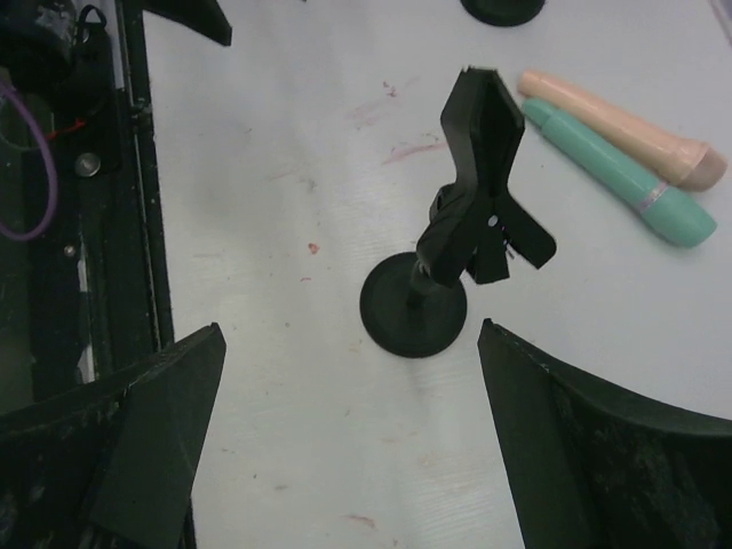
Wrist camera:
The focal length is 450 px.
<question>Give the 3D distance separating the spot at pixel 387,320 and the spot at pixel 518,90.</question>
<answer>317 millimetres.</answer>
<question>Which lies at the greater depth: the spot at pixel 78,359 or the spot at pixel 563,531?</question>
<answer>The spot at pixel 78,359.</answer>
<question>What's the camera-distance offset of the spot at pixel 518,90 beyond the spot at pixel 264,436?</question>
<answer>90 millimetres.</answer>
<question>Estimate the camera's range to the spot at pixel 60,292.</question>
<answer>473 millimetres.</answer>
<question>What's the depth of the spot at pixel 387,320 in this frame?</question>
<answer>451 millimetres.</answer>
<question>The spot at pixel 96,284 is less than 380 millimetres from camera, true? Write 1 for yes and 0 for no.</question>
<answer>0</answer>
<question>What is the Euclidean distance between the spot at pixel 96,284 and the spot at pixel 264,436?</question>
<answer>243 millimetres.</answer>
<question>If I drew a straight line from the spot at pixel 60,292 to the spot at pixel 563,531, how long would it be?</question>
<answer>533 millimetres.</answer>
